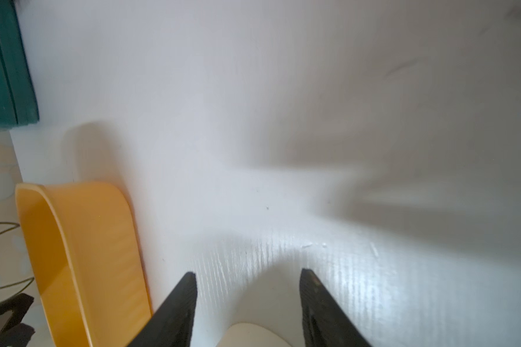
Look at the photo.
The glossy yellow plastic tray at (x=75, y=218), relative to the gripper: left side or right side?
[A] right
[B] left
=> [B] left
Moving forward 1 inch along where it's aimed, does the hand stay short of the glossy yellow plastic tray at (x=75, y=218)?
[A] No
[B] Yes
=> [B] Yes
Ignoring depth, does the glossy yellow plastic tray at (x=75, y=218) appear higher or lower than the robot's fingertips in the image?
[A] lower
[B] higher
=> [B] higher
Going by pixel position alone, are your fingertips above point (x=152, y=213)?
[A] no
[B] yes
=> [A] no
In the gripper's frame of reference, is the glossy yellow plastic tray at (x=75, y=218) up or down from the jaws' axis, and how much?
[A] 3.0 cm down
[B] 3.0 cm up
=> [A] 3.0 cm down
